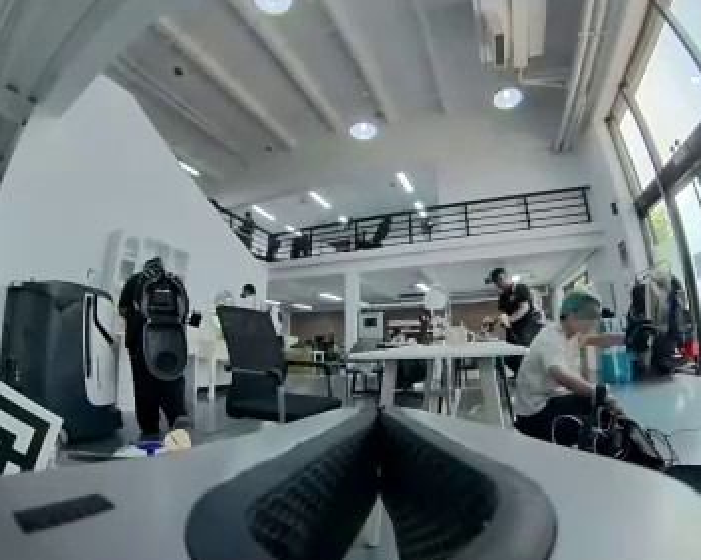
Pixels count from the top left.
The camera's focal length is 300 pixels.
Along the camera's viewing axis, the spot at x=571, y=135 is 14.1 feet out.
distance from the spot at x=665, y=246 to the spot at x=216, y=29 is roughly 25.1 feet
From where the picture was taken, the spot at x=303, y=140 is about 22.6 feet away.
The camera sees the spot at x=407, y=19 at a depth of 12.6 feet.
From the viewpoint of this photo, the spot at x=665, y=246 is 9.3 feet away.
